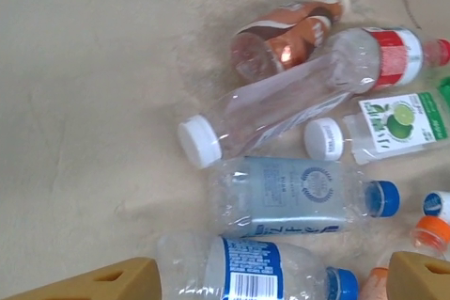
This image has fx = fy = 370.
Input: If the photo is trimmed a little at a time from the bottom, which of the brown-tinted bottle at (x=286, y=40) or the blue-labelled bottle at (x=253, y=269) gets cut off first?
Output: the blue-labelled bottle
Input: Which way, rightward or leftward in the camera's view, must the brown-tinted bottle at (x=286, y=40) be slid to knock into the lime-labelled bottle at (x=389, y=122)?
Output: rightward
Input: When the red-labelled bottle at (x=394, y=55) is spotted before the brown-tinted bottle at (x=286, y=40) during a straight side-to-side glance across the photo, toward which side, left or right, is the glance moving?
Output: left
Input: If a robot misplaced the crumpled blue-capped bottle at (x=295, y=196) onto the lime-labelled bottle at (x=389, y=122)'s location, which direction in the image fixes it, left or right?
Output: left
